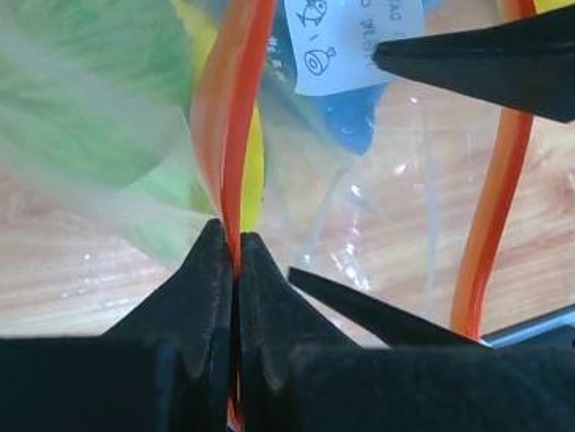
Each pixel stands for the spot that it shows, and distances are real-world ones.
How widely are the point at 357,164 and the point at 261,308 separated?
0.375 m

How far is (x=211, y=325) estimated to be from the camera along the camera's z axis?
0.087m

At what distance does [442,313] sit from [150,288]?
0.872 ft

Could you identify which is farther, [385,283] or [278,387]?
[385,283]

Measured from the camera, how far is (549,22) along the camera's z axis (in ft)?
0.513

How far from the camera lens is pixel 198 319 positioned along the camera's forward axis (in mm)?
89

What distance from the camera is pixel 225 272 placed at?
112 mm

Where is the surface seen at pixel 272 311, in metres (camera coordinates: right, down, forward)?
(-0.002, 0.014, 0.094)

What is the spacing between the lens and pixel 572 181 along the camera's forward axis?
1.991 feet

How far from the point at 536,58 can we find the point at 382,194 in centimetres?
32.4

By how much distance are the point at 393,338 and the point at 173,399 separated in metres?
0.132

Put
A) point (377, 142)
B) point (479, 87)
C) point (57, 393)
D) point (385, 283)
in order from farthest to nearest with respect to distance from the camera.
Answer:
point (385, 283)
point (377, 142)
point (479, 87)
point (57, 393)

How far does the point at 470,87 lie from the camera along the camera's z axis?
191mm

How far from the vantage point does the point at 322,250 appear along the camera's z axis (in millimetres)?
460

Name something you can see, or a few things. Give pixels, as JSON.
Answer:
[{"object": "white label", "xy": [352, 18]}]

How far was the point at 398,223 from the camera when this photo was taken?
49.6cm

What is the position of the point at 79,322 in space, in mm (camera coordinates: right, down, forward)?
(-128, 65, 372)

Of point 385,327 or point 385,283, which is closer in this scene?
point 385,327
